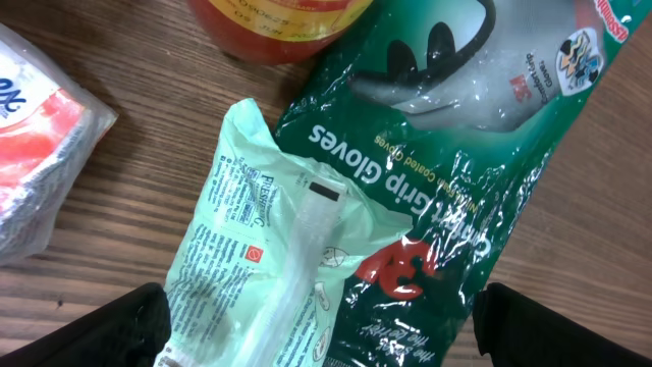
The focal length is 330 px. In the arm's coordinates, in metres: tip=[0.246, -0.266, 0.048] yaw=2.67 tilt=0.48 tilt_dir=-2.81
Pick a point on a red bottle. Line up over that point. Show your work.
Red bottle: pixel (272, 32)
Spot straight below the gripper: (302, 273)
Gap right in the image ≈ -0.013 m
Gap up in the image ≈ 0.075 m
Image right, in the arm's axes = (cos(yaw), sin(yaw)) = (cos(2.67), sin(2.67)) = (-0.891, 0.454)
Image up, in the arm's axes = (-sin(yaw), cos(yaw)) = (-0.454, -0.891)
Move = gap right * image right + gap up * image up = -0.013 * (-0.891, 0.454) + 0.075 * (-0.454, -0.891) = (-0.022, -0.073) m
Target = tip + move = (0.246, -0.266) + (-0.022, -0.073) = (0.224, -0.339) m
Length of the move = sqrt((-0.022)^2 + (-0.073)^2) = 0.076 m
Lined up to begin with (within 0.02 m)? 0.076 >= 0.02, so no
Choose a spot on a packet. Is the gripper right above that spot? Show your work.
Packet: pixel (438, 106)
Spot straight below the gripper: (302, 273)
Gap right in the image ≈ 0.068 m
Gap up in the image ≈ 0.063 m
Image right, in the arm's axes = (cos(yaw), sin(yaw)) = (cos(2.67), sin(2.67)) = (-0.891, 0.454)
Image up, in the arm's axes = (-sin(yaw), cos(yaw)) = (-0.454, -0.891)
Move = gap right * image right + gap up * image up = 0.068 * (-0.891, 0.454) + 0.063 * (-0.454, -0.891) = (-0.089, -0.025) m
Target = tip + move = (0.246, -0.266) + (-0.089, -0.025) = (0.157, -0.291) m
Length of the move = sqrt((-0.089)^2 + (-0.025)^2) = 0.092 m
Lined up (within 0.02 m)? 0.092 >= 0.02, so no
